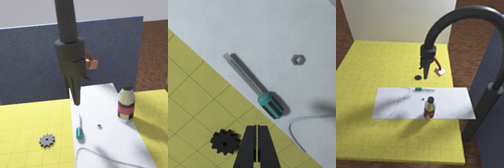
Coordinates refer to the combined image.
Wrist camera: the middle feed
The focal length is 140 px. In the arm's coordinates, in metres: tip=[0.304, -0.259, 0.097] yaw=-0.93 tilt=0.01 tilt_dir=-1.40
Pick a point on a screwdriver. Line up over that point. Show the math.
Screwdriver: at (263, 97)
Where the gripper would land: (256, 89)
Offset right in the picture: about 0.008 m
Offset up in the picture: about -0.009 m
Picture right, in the arm's axes = (cos(yaw), sin(yaw)) = (cos(-0.93), sin(-0.93)) = (0.598, -0.802)
Picture up, in the arm's axes = (-sin(yaw), cos(yaw)) = (0.802, 0.598)
Move = offset right * picture right + offset up * picture up = 0.008 * (0.598, -0.802) + (-0.009) * (0.802, 0.598) = (-0.002, -0.012) m
New position = tip + move = (0.304, -0.259) + (-0.002, -0.012) = (0.302, -0.271) m
Length of the move = sqrt((-0.002)^2 + (-0.012)^2) = 0.012 m
Lined up already (within 0.02 m)? 0.012 < 0.02, so yes
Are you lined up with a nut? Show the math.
Nut: at (299, 61)
Where the gripper would land: (256, 89)
Offset right in the picture: about 0.055 m
Offset up in the picture: about 0.035 m
Picture right, in the arm's axes = (cos(yaw), sin(yaw)) = (cos(-0.93), sin(-0.93)) = (0.598, -0.802)
Picture up, in the arm's axes = (-sin(yaw), cos(yaw)) = (0.802, 0.598)
Move = offset right * picture right + offset up * picture up = 0.055 * (0.598, -0.802) + 0.035 * (0.802, 0.598) = (0.061, -0.023) m
New position = tip + move = (0.304, -0.259) + (0.061, -0.023) = (0.365, -0.282) m
Length of the move = sqrt(0.061^2 + (-0.023)^2) = 0.065 m
Lined up (within 0.02 m)? 0.065 >= 0.02, so no
